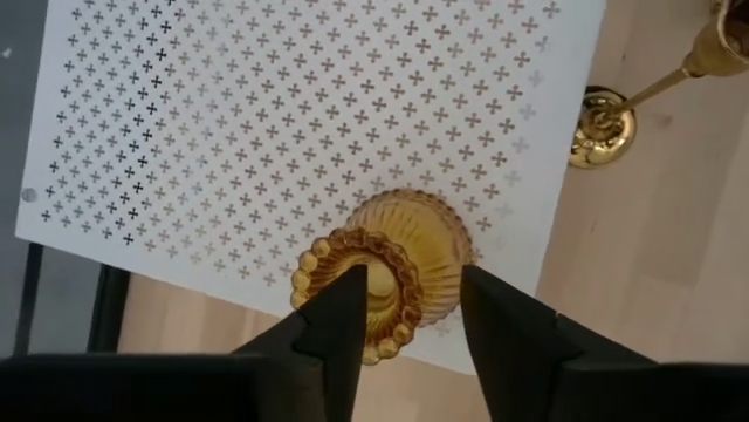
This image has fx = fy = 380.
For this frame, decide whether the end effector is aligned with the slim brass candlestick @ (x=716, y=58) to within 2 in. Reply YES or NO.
NO
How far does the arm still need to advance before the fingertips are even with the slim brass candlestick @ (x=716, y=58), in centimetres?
5.9 cm
